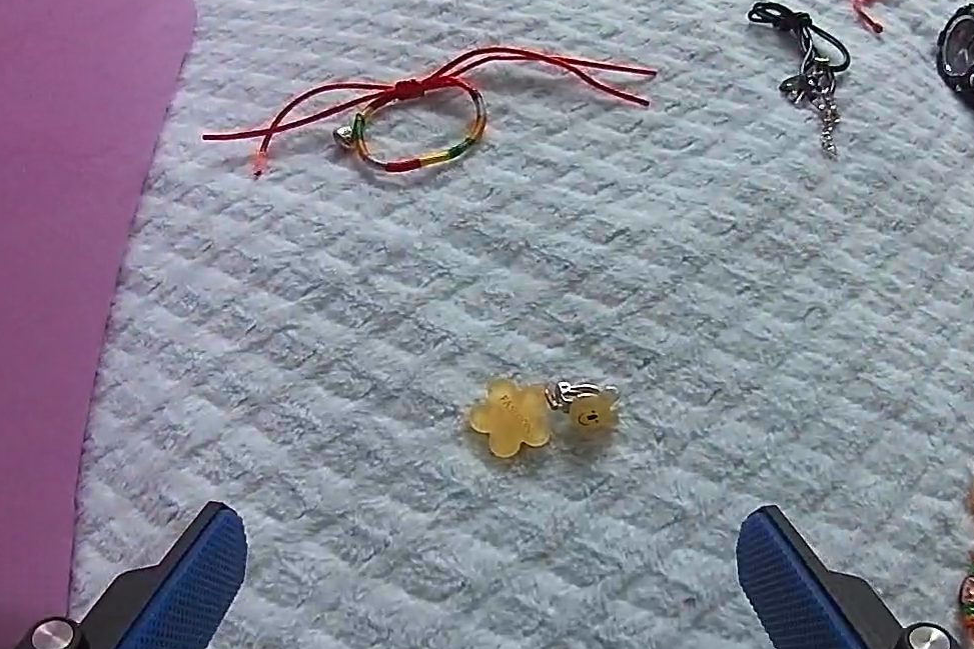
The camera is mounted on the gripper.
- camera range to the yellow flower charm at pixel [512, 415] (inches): 6.2
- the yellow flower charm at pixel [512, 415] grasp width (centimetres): 2.1
